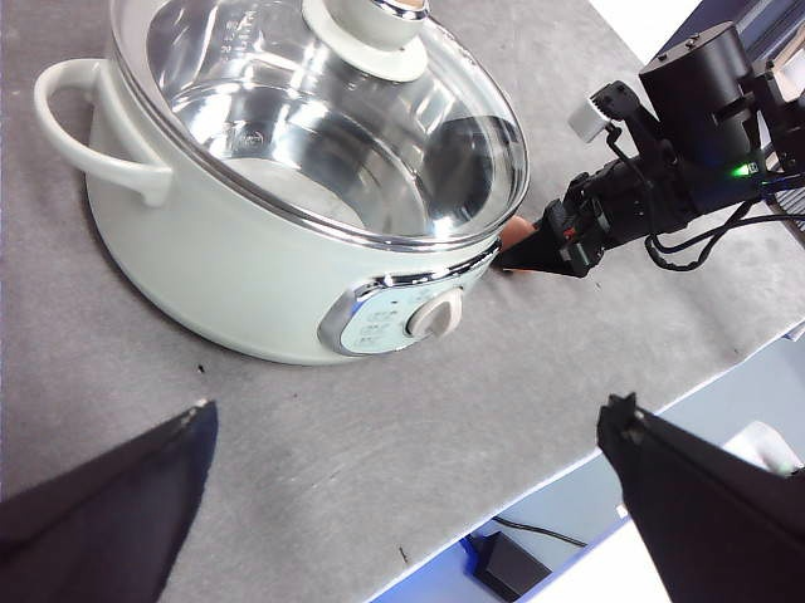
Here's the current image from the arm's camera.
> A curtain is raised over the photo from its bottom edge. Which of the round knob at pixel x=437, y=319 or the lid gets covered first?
the round knob
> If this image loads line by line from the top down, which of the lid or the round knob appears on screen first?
the lid
